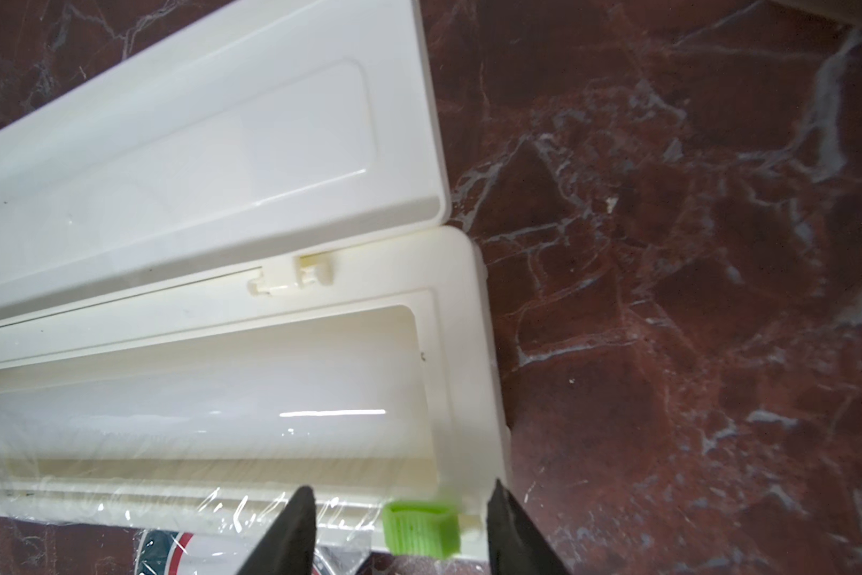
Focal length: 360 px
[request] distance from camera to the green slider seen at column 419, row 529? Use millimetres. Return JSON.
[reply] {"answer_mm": 100}
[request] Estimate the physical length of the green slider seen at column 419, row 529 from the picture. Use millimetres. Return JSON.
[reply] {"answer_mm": 22}
